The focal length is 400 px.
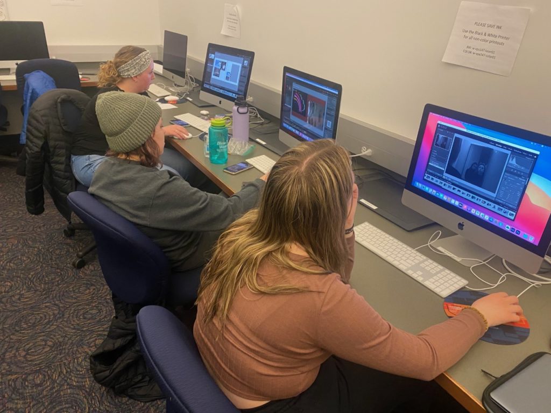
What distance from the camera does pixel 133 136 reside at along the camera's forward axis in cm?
135

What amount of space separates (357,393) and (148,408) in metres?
0.90

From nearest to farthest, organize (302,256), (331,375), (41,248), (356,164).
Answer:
(302,256)
(331,375)
(356,164)
(41,248)

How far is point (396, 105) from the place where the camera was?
1.82 meters

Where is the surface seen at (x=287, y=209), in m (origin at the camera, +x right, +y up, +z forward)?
(0.03, -0.01, 0.86)

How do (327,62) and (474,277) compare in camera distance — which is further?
(327,62)

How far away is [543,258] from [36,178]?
2.18 meters

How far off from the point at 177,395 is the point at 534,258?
3.25ft

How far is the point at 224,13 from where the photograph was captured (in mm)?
2959

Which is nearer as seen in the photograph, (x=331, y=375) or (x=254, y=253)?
(x=254, y=253)

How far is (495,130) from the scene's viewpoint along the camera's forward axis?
1.13m

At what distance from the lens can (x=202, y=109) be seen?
9.02 feet

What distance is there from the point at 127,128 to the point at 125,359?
2.83 ft

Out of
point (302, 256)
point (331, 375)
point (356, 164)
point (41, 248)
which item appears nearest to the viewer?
point (302, 256)

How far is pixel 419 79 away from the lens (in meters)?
1.69

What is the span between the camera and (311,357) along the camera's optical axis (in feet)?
2.95

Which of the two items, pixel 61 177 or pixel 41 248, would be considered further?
pixel 41 248

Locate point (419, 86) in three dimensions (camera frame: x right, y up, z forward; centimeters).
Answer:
(61, 50, 170)

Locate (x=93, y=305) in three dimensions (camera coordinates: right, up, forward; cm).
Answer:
(-91, -50, 202)

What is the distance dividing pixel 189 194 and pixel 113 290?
510 millimetres

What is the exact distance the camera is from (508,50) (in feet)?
4.50

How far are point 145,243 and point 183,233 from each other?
0.67ft

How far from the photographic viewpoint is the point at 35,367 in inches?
66.2
